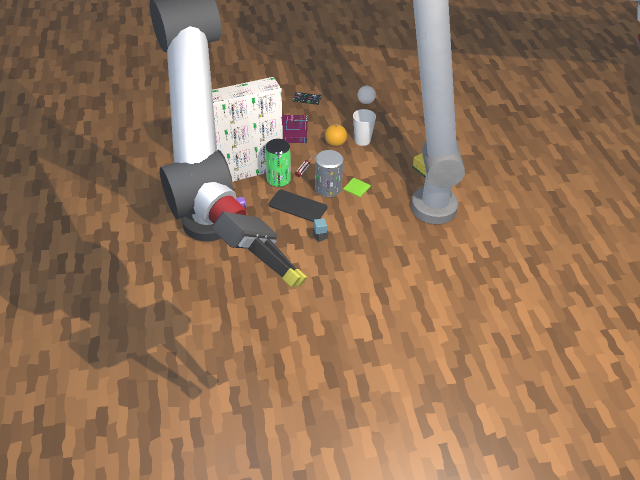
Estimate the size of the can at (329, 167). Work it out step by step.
Actual size ~ 12.4 cm
Edge pixels: (329, 150), (329, 196)
Apparent size = 196 - 150 = 46 px
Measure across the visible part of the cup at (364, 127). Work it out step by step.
Actual size ~ 10.5 cm
Edge pixels: (364, 109), (364, 145)
Apparent size = 145 - 109 = 36 px
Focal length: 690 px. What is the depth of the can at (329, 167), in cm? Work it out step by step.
Depth = focal length * actual size / apparent size = 690 * 12.4 / 46 = 186.0 cm
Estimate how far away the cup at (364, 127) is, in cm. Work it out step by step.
Depth = focal length * actual size / apparent size = 690 * 10.5 / 36 = 201.2 cm
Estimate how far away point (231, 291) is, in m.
1.652
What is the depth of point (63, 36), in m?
2.450
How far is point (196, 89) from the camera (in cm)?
132.3
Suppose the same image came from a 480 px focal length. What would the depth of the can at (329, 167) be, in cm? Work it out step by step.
Depth = focal length * actual size / apparent size = 480 * 12.4 / 46 = 129.4 cm
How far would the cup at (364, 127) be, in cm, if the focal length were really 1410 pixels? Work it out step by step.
Depth = focal length * actual size / apparent size = 1410 * 10.5 / 36 = 411.2 cm
